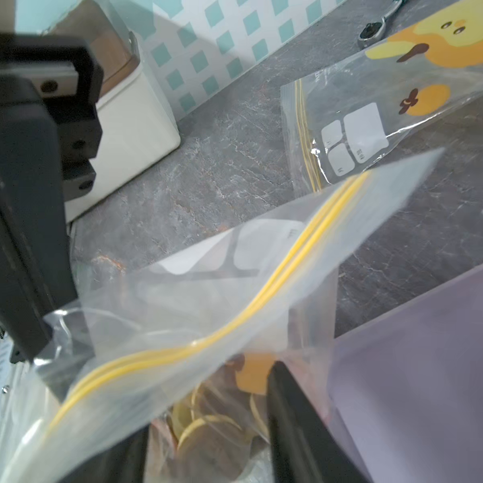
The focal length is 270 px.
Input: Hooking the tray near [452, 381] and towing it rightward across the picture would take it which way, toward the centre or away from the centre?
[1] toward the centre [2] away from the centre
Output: [2] away from the centre
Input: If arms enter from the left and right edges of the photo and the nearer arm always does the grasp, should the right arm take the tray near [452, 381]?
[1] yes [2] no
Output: [1] yes
